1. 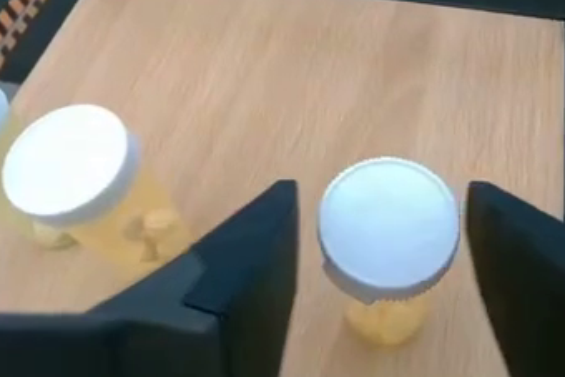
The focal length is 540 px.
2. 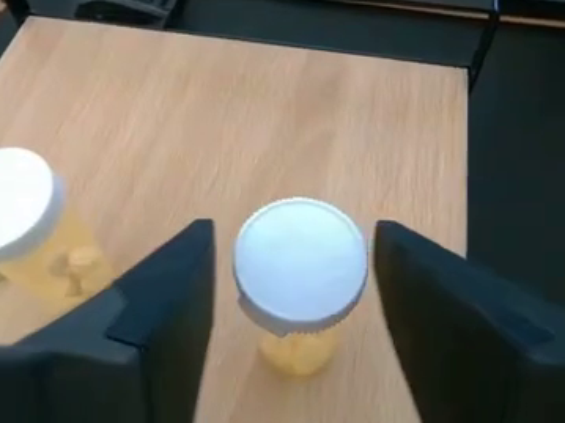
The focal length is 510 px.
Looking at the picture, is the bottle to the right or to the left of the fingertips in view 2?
left
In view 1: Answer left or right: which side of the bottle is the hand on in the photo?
right
